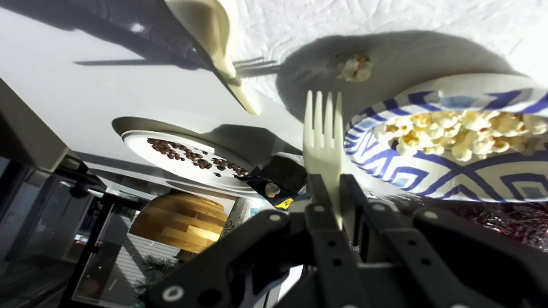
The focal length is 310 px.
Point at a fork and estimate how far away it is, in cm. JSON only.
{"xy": [322, 143], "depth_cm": 18.2}
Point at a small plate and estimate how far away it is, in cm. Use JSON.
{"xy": [135, 138], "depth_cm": 41.7}
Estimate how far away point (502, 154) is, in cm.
22.0
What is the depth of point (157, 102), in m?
0.328
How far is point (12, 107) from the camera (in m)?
1.369
